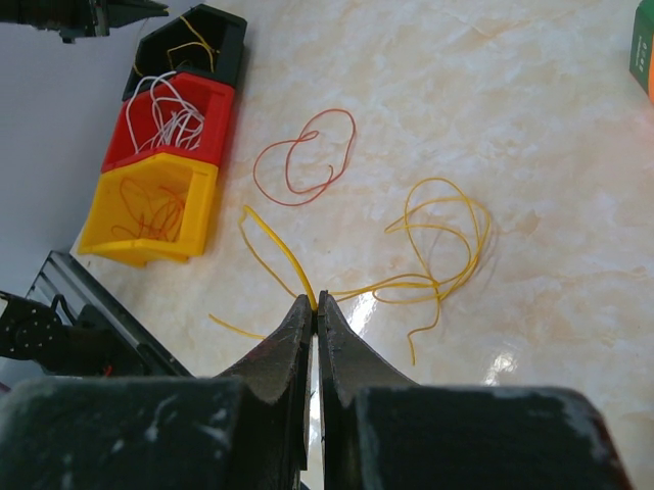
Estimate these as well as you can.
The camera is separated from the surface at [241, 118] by 55.6 centimetres.
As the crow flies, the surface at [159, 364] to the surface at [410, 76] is 44.3 centimetres.
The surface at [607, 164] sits 29.7 centimetres from the camera.
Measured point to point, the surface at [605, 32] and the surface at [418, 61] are 16.5 centimetres apart.
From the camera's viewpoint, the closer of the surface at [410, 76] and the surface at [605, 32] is the surface at [605, 32].
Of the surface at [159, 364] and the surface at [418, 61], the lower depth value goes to the surface at [418, 61].
